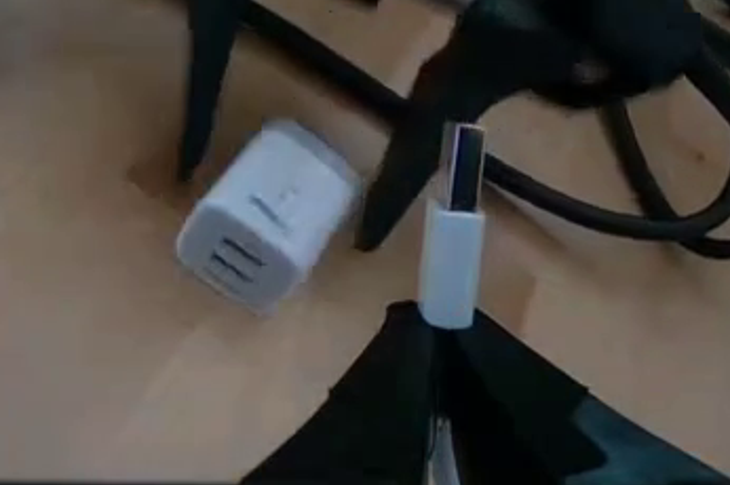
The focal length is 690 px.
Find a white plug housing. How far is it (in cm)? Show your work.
Position in the image: (442, 306)
Edges: (446, 327), (454, 211)
Size in pixels = √((454 − 446)² + (327 − 211)²) = 116 px
Actual size ≈ 1.6 cm
Distance from the camera = focal length × actual size ÷ size in pixels = 690 × 1.6 ÷ 116 = 9.5 cm
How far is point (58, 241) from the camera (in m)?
0.192
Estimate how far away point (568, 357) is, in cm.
25.4
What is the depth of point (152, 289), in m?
0.196
